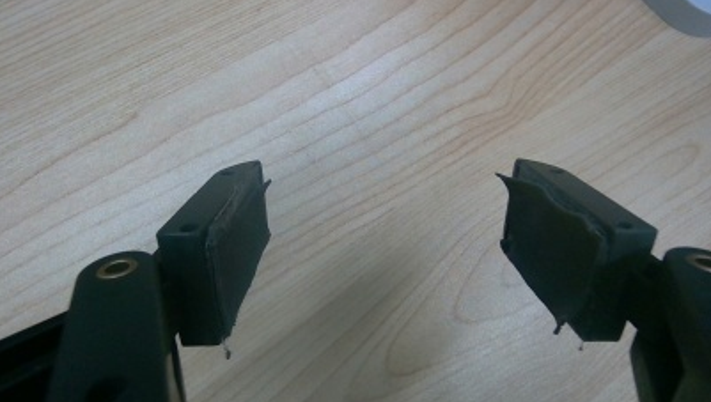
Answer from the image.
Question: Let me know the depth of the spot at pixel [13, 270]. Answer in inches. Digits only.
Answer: 5.2

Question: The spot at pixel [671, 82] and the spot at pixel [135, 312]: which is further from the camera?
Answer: spot at pixel [671, 82]

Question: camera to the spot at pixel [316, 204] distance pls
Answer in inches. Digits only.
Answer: 5.6

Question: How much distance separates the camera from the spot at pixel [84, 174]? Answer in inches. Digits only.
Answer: 5.6

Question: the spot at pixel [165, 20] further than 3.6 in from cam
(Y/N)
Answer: Y

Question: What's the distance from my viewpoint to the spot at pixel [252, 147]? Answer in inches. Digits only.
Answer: 5.8

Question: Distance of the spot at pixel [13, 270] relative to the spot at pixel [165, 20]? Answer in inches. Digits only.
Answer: 4.3

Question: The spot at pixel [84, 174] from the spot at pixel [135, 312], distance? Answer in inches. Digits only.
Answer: 4.2

